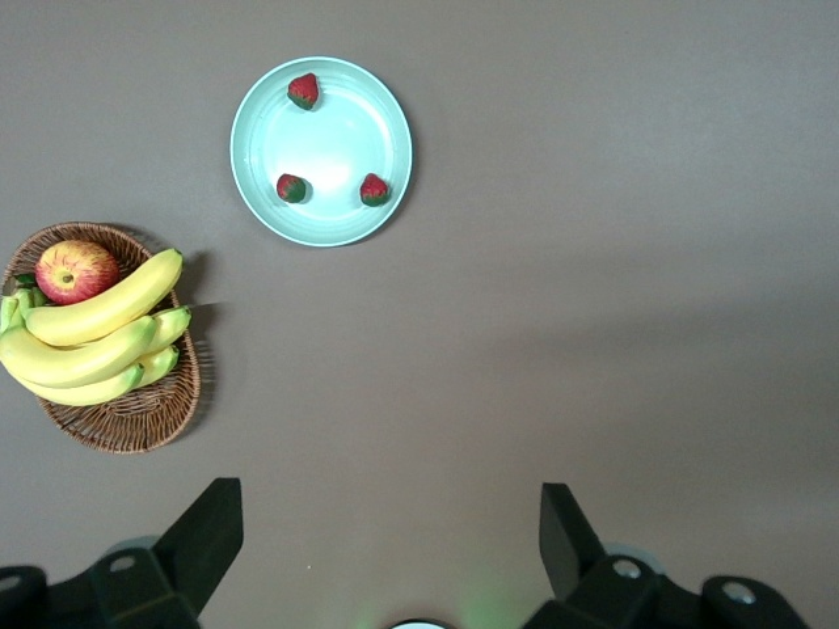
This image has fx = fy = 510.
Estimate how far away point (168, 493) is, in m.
0.653
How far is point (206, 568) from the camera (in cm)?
12.7
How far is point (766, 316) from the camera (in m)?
0.600
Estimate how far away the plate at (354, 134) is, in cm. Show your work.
True span ≈ 19.8 cm
Opposite edges: (321, 57), (321, 245)
Span in pixels = 245 − 57 = 188 px
Distance from the camera = focal length × true span ÷ span in pixels = 510 × 19.8 ÷ 188 = 53.7 cm
